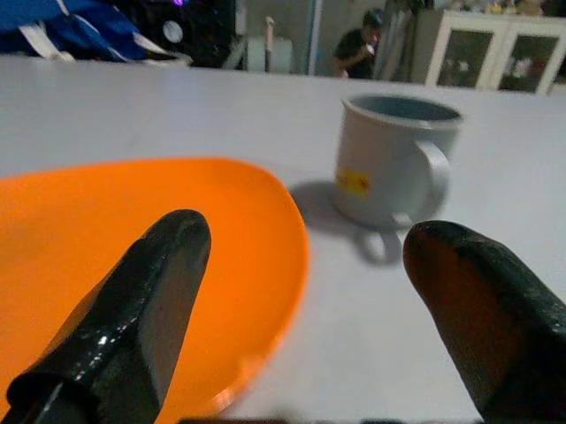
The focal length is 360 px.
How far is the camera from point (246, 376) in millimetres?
128

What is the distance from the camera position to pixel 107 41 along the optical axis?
0.822 metres

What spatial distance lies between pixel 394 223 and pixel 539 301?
188mm

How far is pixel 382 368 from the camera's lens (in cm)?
15.9

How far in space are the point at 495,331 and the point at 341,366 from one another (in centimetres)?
10.4

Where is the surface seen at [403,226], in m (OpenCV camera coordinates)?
(0.083, 0.013, 0.248)

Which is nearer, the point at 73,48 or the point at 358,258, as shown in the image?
the point at 358,258

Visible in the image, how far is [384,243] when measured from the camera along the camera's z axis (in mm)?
243

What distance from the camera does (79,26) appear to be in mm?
792

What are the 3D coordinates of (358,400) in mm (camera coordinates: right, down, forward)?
(31, 79, 147)

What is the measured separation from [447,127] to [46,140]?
35.6cm

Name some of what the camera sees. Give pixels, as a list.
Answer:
- person (358, 51)

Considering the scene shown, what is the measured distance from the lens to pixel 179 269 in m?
0.076

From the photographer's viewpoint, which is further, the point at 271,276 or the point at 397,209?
the point at 397,209

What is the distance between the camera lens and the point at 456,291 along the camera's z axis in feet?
0.265

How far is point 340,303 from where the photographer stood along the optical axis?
0.193 metres

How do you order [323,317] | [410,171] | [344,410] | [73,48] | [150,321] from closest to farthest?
[150,321] < [344,410] < [323,317] < [410,171] < [73,48]

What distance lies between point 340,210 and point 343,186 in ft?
0.067
